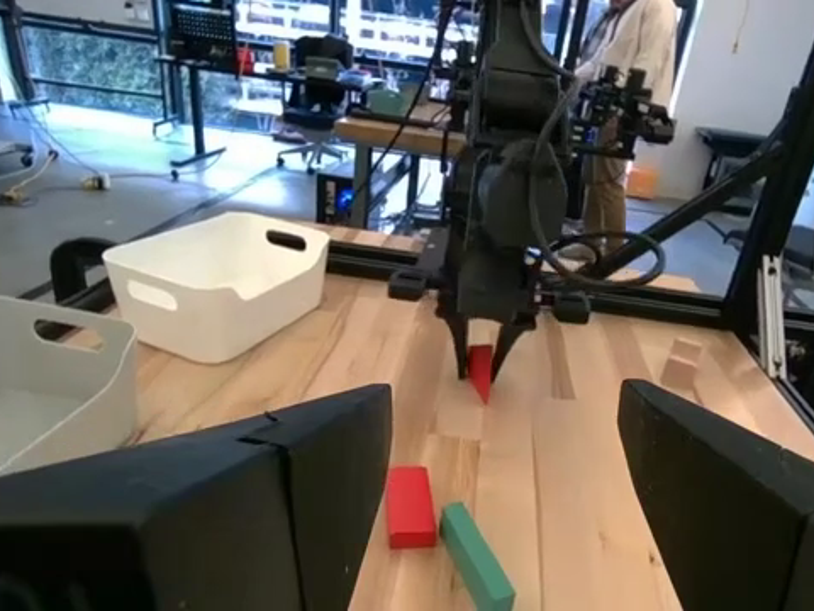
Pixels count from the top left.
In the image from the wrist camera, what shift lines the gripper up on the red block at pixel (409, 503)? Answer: Move the gripper 4cm to the left and 19cm down.
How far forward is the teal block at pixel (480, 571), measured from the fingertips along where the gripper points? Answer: Roughly 15cm ahead of the tips.
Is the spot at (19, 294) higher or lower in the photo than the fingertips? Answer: In the photo, the spot at (19, 294) appears higher than the fingertips.
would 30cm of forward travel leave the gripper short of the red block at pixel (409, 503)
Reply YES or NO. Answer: NO.
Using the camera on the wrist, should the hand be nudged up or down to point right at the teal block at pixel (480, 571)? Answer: Move down in the image.
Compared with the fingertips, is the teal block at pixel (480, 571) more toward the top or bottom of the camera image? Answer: The teal block at pixel (480, 571) is closer to the bottom edge than the fingertips.
